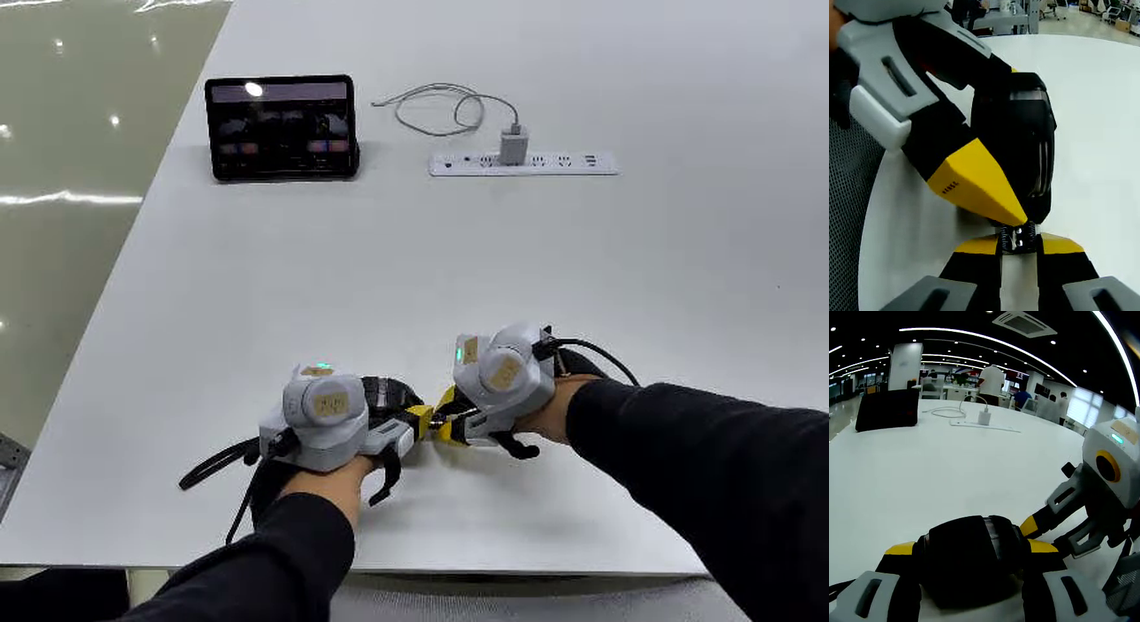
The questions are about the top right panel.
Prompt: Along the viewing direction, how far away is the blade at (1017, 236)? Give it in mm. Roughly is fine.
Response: 112

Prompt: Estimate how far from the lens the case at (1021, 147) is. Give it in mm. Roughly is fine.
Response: 89

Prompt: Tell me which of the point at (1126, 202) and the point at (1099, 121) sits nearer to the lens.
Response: point at (1126, 202)

